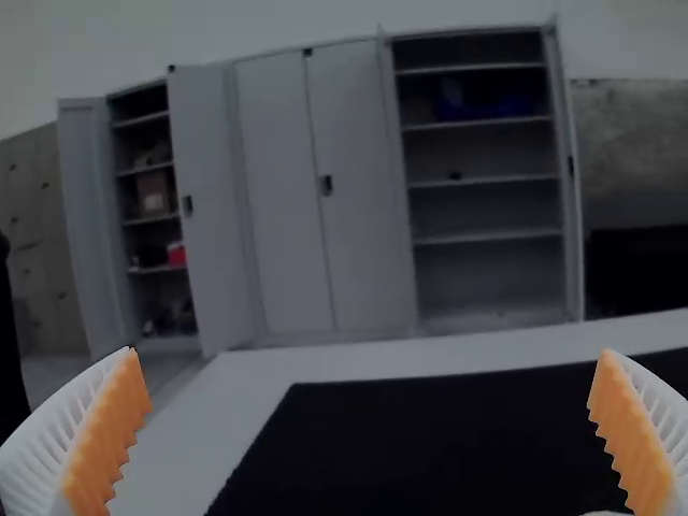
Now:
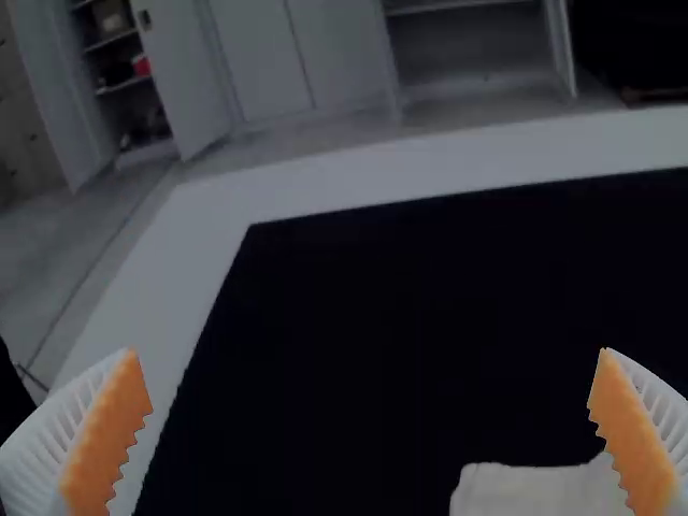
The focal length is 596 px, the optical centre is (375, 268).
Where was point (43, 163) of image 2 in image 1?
[67, 325]
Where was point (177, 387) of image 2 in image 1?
[227, 476]
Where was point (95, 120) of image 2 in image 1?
[124, 298]
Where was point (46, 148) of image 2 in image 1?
[72, 311]
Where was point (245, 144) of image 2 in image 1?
hidden
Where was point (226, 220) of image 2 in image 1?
[270, 379]
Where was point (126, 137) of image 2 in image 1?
[150, 323]
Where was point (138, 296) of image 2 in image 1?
[189, 417]
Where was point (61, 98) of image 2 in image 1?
[95, 265]
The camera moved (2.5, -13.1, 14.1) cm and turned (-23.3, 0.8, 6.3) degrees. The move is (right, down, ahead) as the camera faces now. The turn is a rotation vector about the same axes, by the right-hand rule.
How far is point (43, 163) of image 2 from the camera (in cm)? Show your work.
In image 1: (67, 325)
Lens distortion: too large to triangulate
Depth by eye ≈ 382.4 cm
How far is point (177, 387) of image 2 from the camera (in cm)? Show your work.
In image 1: (227, 476)
Lens distortion: too large to triangulate
Depth by eye ≈ 56.1 cm
